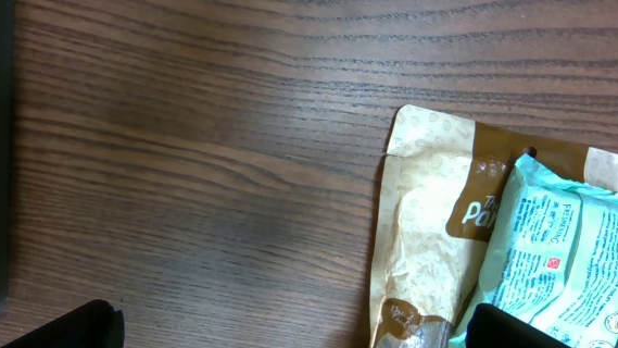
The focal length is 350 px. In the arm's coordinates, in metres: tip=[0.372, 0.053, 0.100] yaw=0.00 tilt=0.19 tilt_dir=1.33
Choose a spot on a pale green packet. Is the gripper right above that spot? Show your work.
Pale green packet: pixel (556, 271)
Where the gripper would land: (275, 205)
Error right in the image ~ 0.140 m
Error up in the image ~ -0.024 m
Image right, in the arm's axes = (cos(yaw), sin(yaw)) = (cos(0.00), sin(0.00)) = (1.000, 0.000)
Image up, in the arm's axes = (-sin(yaw), cos(yaw)) = (0.000, 1.000)
Move = error right * image right + error up * image up = 0.140 * (1.000, 0.000) + (-0.024) * (0.000, 1.000) = (0.140, -0.024) m
Goal = tip + move = (0.372, 0.053) + (0.140, -0.024) = (0.512, 0.029) m
Distance to move = sqrt(0.140**2 + (-0.024)**2) = 0.142 m
Lined up (within 0.02 m)? 0.142 >= 0.02, so no
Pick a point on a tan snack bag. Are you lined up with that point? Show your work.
Tan snack bag: pixel (452, 157)
Where the gripper would land: (275, 205)
Error right in the image ~ 0.094 m
Error up in the image ~ 0.028 m
Image right, in the arm's axes = (cos(yaw), sin(yaw)) = (cos(0.00), sin(0.00)) = (1.000, 0.000)
Image up, in the arm's axes = (-sin(yaw), cos(yaw)) = (0.000, 1.000)
Move = error right * image right + error up * image up = 0.094 * (1.000, 0.000) + 0.028 * (0.000, 1.000) = (0.094, 0.028) m
Goal = tip + move = (0.372, 0.053) + (0.094, 0.028) = (0.466, 0.081) m
Distance to move = sqrt(0.094**2 + 0.028**2) = 0.098 m
Lined up (within 0.02 m)? 0.098 >= 0.02, so no
